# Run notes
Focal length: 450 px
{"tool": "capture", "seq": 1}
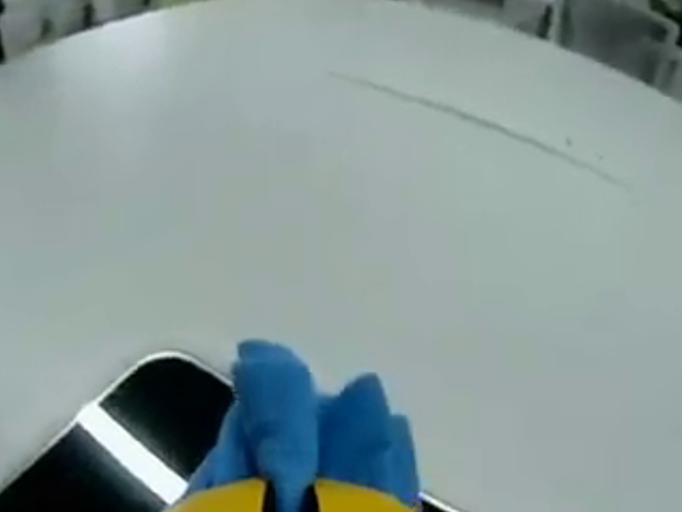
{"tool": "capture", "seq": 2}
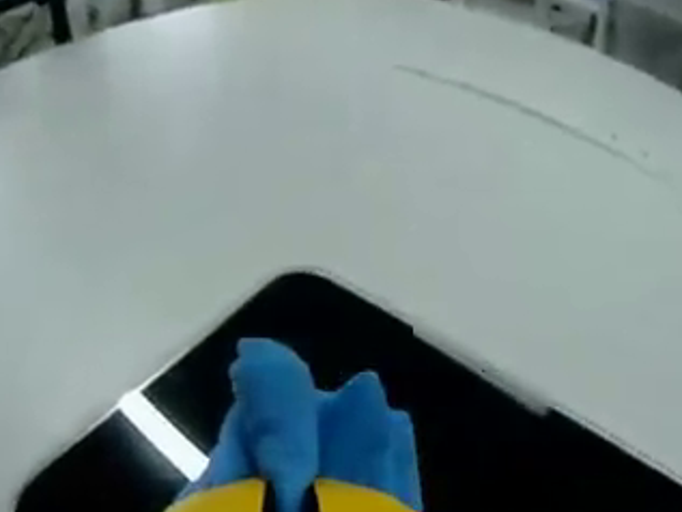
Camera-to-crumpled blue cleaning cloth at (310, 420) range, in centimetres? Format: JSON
{"answer_cm": 11.5}
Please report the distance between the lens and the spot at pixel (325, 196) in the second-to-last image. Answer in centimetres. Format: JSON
{"answer_cm": 25.1}
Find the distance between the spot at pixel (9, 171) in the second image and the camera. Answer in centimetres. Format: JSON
{"answer_cm": 25.5}
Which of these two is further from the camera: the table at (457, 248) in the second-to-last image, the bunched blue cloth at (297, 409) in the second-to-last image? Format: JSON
{"answer": "table"}
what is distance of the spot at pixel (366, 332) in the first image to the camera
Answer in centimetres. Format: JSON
{"answer_cm": 18.1}
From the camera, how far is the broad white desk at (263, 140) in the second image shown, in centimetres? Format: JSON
{"answer_cm": 29.6}
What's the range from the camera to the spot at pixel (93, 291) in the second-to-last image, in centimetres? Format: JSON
{"answer_cm": 17.9}
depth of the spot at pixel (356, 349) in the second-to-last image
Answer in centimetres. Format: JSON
{"answer_cm": 17.4}
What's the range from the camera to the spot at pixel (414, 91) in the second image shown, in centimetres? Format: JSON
{"answer_cm": 39.6}
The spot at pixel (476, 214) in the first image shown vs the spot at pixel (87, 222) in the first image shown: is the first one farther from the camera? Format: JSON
{"answer": true}
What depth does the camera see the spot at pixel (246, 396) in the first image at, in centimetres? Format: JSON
{"answer_cm": 12.1}
